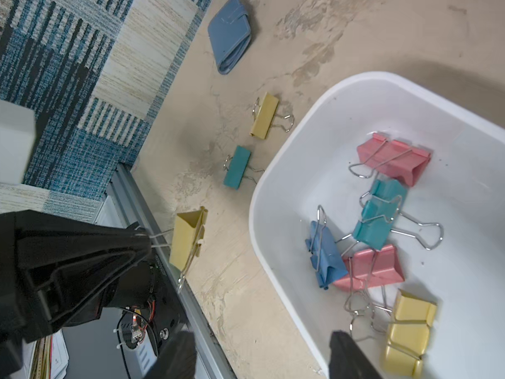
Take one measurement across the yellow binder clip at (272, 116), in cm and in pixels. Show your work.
Physical size ≈ 5.1 cm
Edges: (253, 115), (294, 118)
Apparent size = sqrt((294 - 253)^2 + (118 - 115)^2) = 41 px
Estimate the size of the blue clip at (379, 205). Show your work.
Physical size ≈ 5.3 cm
Edges: (362, 242), (392, 179)
Apparent size = sqrt((392 - 362)^2 + (242 - 179)^2) = 70 px
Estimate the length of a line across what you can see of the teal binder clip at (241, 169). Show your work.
Physical size ≈ 4.8 cm
Edges: (232, 187), (251, 153)
Apparent size = sqrt((251 - 232)^2 + (187 - 153)^2) = 39 px
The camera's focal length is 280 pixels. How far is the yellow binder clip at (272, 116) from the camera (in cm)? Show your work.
Depth = focal length * physical size / apparent size = 280 * 5.1 / 41 = 34.8 cm
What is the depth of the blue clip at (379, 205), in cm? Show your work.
Depth = focal length * physical size / apparent size = 280 * 5.3 / 70 = 21.2 cm
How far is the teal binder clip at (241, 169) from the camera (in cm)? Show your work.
Depth = focal length * physical size / apparent size = 280 * 4.8 / 39 = 34.5 cm
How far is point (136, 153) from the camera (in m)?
0.662
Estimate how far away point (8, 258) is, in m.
0.139
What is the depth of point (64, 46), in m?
0.499
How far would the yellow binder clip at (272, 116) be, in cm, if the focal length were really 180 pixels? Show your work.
Depth = focal length * physical size / apparent size = 180 * 5.1 / 41 = 22.4 cm
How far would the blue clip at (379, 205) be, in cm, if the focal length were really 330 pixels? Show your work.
Depth = focal length * physical size / apparent size = 330 * 5.3 / 70 = 25.0 cm
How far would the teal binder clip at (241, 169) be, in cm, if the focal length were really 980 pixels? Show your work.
Depth = focal length * physical size / apparent size = 980 * 4.8 / 39 = 120.6 cm
